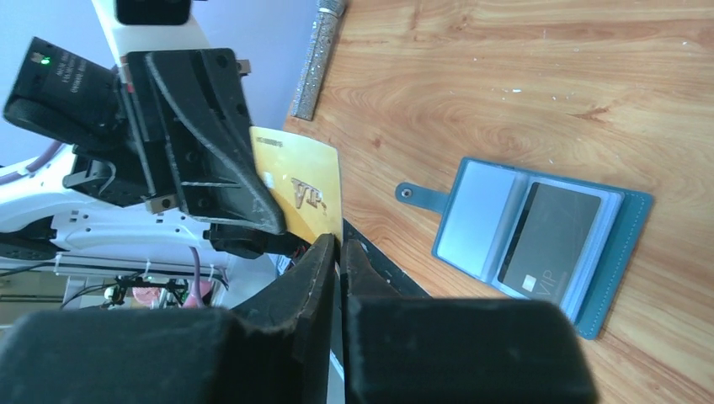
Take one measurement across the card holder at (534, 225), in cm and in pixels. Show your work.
True size ≈ 17.6 cm
Edges: (430, 189), (624, 269)
Size in the image = sqrt((624 - 430)^2 + (269 - 189)^2) = 210 px
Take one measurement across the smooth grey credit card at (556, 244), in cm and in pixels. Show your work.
True size ≈ 4.9 cm
Edges: (516, 229), (580, 253)
Size in the image = sqrt((580 - 516)^2 + (253 - 229)^2) = 68 px
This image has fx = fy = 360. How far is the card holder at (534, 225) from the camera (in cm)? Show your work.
Distance from the camera = focal length * true size / size in the image = 360 * 17.6 / 210 = 30.2 cm
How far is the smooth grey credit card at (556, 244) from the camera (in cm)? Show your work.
Distance from the camera = focal length * true size / size in the image = 360 * 4.9 / 68 = 25.9 cm
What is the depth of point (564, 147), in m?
0.282
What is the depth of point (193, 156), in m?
0.222
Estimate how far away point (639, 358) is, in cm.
22.0
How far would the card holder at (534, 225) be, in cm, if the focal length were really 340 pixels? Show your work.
Distance from the camera = focal length * true size / size in the image = 340 * 17.6 / 210 = 28.5 cm
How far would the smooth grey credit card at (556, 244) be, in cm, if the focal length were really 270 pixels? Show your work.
Distance from the camera = focal length * true size / size in the image = 270 * 4.9 / 68 = 19.5 cm
